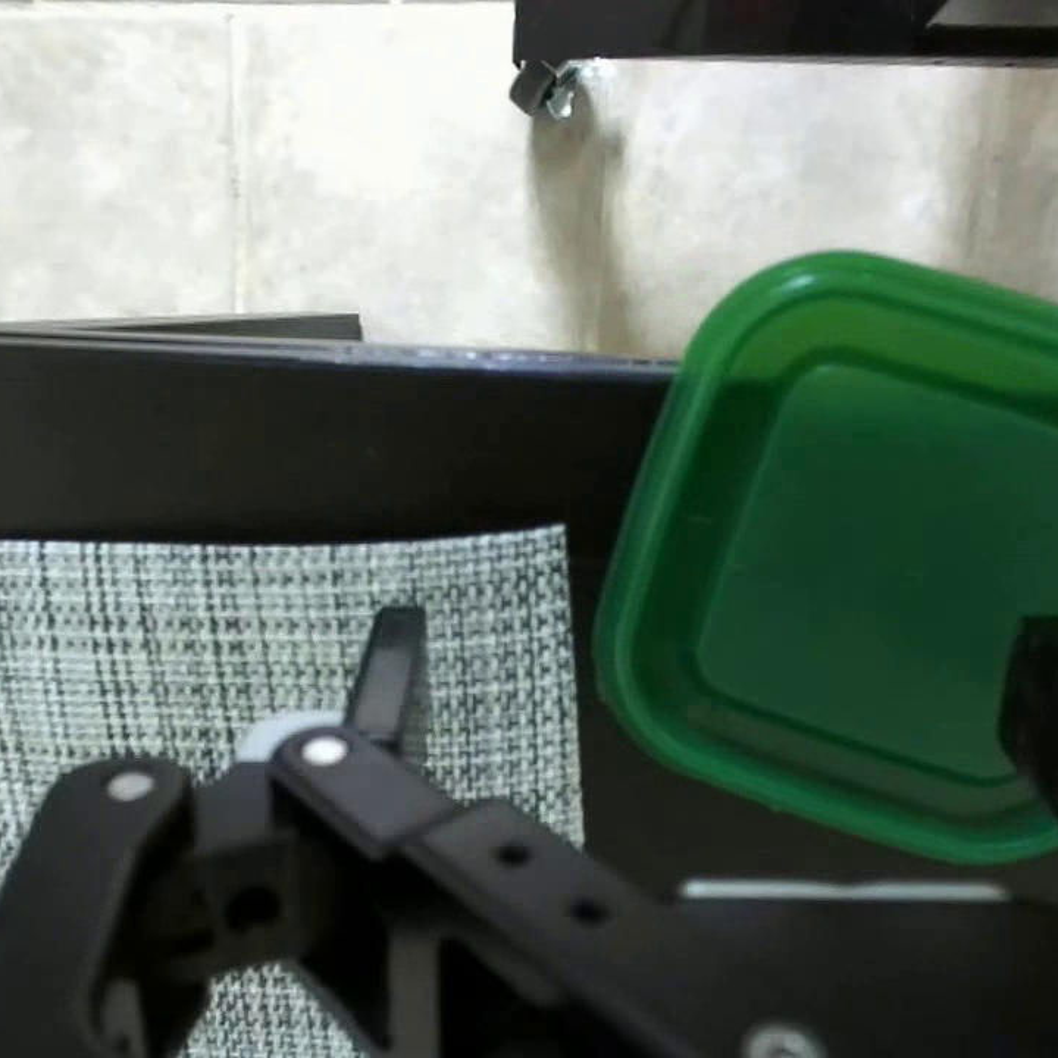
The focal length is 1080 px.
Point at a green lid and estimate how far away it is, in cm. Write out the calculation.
Location: (947, 460)
Opposite edges: (833, 825), (1016, 293)
Span in pixels = √((1016 − 833)² + (825 − 293)²) = 563 px
Real span ≈ 8.9 cm
Distance = focal length × real span ÷ span in pixels = 1080 × 8.9 ÷ 563 = 17.1 cm
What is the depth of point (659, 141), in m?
0.852
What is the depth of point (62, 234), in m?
0.946
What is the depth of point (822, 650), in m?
0.176
